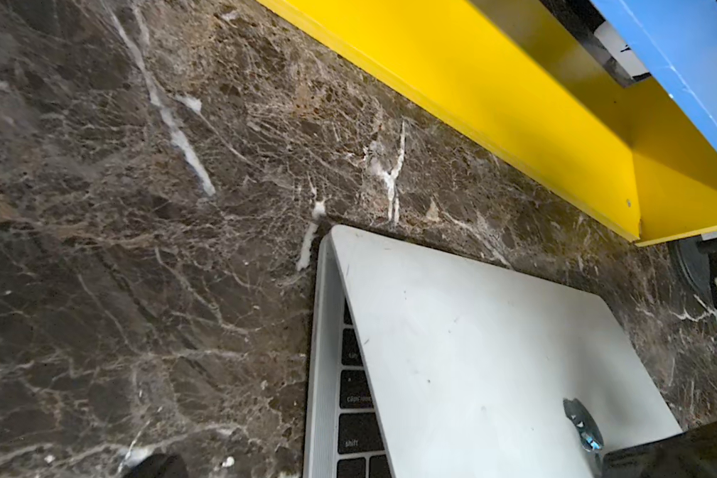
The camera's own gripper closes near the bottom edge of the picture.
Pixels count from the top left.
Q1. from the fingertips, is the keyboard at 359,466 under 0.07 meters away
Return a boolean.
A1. false

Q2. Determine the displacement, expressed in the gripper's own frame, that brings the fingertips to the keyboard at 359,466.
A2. left: 0.027 meters; down: 0.121 meters; forward: 0.089 meters

